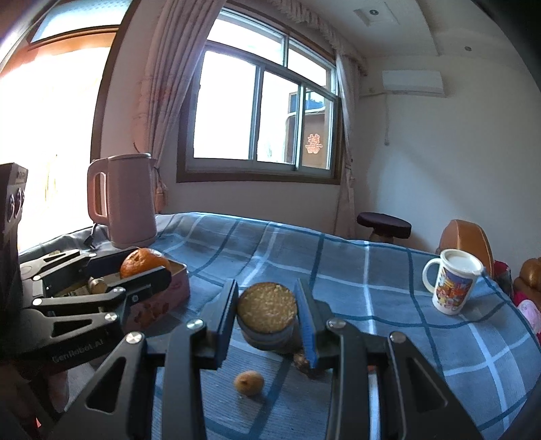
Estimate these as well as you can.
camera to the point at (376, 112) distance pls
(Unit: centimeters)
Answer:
201.7 cm from the camera.
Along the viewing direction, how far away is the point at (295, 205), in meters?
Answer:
Its depth is about 1.957 m.
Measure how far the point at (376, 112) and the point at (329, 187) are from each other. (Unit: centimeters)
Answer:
Best guess: 123.4 cm.
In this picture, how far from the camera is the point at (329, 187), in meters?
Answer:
That's 2.244 m.
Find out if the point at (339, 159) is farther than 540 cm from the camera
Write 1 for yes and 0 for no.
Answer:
0
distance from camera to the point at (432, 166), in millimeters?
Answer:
The camera is 1647 mm from the point at (432, 166).
